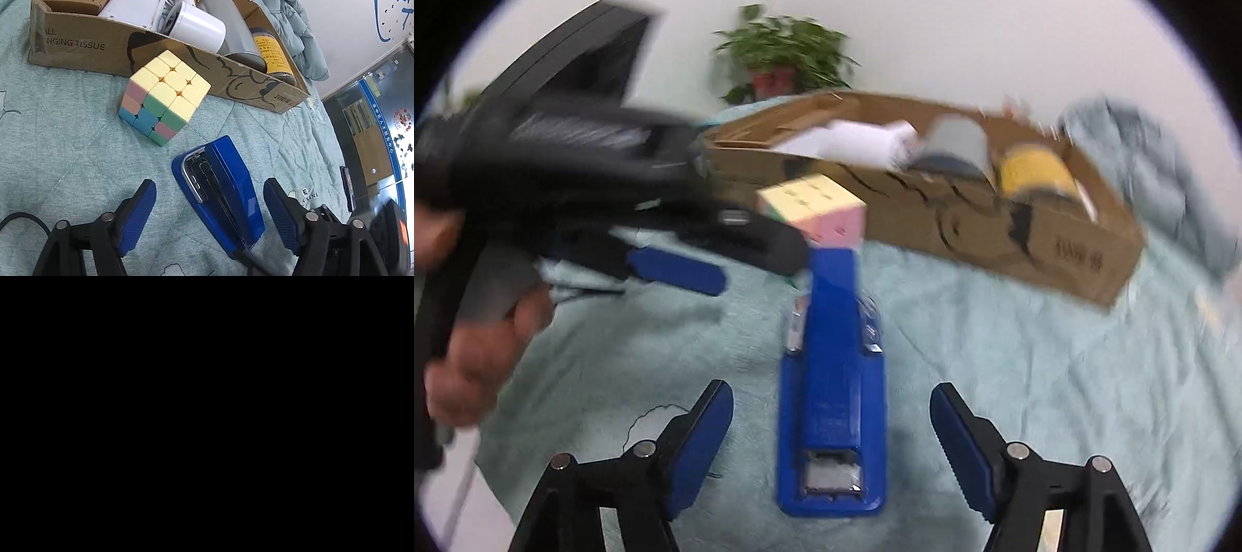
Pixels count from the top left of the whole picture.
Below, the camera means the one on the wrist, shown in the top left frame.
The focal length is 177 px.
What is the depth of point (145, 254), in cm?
11.7
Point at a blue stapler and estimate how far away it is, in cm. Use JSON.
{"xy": [223, 192], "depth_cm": 15.8}
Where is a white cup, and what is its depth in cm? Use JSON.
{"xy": [200, 26], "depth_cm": 15.3}
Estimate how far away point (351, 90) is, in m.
1.842
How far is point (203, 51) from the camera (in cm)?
16.8
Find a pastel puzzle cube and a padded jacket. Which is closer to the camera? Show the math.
Pastel puzzle cube: at (165, 96), depth ≈ 13.5 cm
Padded jacket: at (292, 20), depth ≈ 51.4 cm
Depths: 13.5 < 51.4
Answer: pastel puzzle cube
